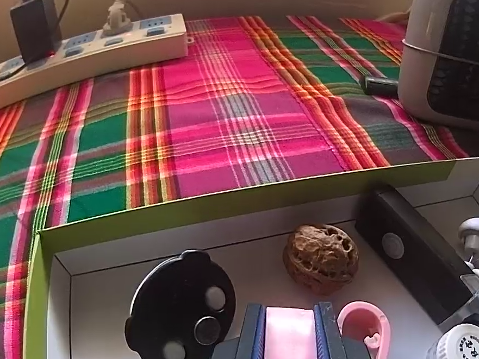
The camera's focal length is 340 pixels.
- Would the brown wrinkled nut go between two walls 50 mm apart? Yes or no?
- Yes
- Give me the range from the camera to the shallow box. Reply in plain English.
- The estimated depth of the shallow box from the camera is 134 mm.
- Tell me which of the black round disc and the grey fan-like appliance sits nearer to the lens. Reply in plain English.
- Out of the black round disc and the grey fan-like appliance, closest to the camera is the black round disc.
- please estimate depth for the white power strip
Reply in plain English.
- Seen from the camera, the white power strip lies at a depth of 237 mm.
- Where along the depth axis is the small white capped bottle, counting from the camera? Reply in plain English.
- The scene depth at the small white capped bottle is 115 mm.
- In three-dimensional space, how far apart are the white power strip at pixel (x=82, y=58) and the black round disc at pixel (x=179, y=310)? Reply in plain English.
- Going straight from the white power strip to the black round disc covers 270 mm.
